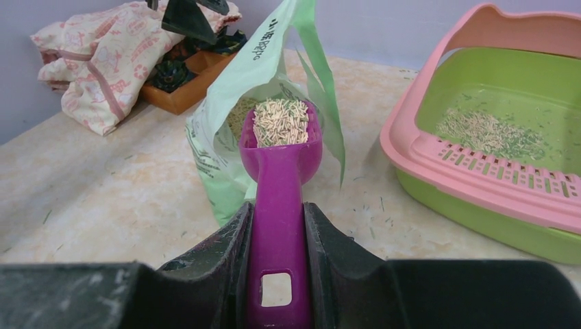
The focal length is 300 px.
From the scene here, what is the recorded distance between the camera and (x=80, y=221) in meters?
0.440

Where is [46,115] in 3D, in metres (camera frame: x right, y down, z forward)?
(-0.583, -0.122, 0.700)

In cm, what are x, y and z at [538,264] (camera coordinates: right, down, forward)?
(2.9, 1.2, 3.5)

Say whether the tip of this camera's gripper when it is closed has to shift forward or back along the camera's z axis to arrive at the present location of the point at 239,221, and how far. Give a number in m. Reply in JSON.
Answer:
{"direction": "back", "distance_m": 0.037}

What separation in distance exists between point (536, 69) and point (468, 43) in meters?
0.117

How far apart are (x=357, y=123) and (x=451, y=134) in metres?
0.154

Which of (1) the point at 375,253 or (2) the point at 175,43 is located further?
(2) the point at 175,43

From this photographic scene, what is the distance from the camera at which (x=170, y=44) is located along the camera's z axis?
618 mm

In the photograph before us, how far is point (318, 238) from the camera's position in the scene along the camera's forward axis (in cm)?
9.6

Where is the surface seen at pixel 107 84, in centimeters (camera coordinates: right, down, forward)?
(-36.9, -16.5, 59.0)

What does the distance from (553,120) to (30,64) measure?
3.368 feet

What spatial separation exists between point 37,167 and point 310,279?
2.132 ft

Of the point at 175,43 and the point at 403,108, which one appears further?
the point at 175,43

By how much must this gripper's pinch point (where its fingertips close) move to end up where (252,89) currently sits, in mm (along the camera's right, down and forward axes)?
(-30, -89, 116)

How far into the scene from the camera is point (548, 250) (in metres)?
0.302

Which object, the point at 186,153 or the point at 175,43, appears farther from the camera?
the point at 175,43

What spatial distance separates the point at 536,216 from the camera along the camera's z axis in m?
0.268

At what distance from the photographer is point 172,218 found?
1.395 feet

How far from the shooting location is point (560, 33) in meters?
0.439

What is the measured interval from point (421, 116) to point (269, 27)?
28.4 cm

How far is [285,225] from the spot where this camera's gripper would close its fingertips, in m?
0.025

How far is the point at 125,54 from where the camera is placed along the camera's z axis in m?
0.595

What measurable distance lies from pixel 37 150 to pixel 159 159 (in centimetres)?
28.0

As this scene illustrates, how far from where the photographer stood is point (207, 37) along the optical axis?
444 mm

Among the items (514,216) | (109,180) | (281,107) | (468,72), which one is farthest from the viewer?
(468,72)

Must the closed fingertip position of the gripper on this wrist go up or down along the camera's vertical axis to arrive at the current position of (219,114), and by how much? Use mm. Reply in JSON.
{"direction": "up", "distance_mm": 64}

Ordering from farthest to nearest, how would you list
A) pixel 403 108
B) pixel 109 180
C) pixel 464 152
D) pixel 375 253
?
pixel 109 180 > pixel 403 108 > pixel 375 253 > pixel 464 152
